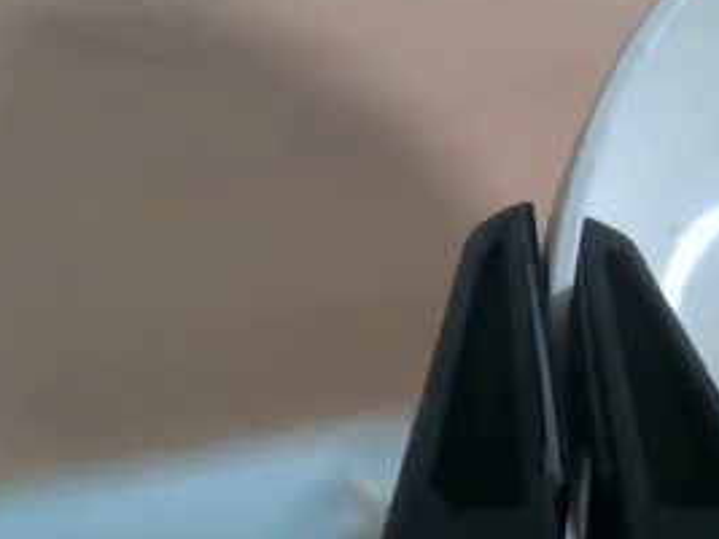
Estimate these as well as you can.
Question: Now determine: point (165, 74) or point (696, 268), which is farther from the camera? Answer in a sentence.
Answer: Comparing point (696, 268) and point (165, 74), the more distant object is point (165, 74).

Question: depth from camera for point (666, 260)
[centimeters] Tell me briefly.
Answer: Judging by eye, point (666, 260) is 15.3 cm from the camera.

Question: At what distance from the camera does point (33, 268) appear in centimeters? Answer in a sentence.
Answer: In this image, the depth of point (33, 268) is roughly 18.8 cm.

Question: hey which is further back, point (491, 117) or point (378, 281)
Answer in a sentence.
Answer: Of point (491, 117) and point (378, 281), the more distant from the viewpoint is point (491, 117).

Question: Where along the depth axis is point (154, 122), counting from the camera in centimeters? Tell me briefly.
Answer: Point (154, 122) sits 21.5 cm from the camera.

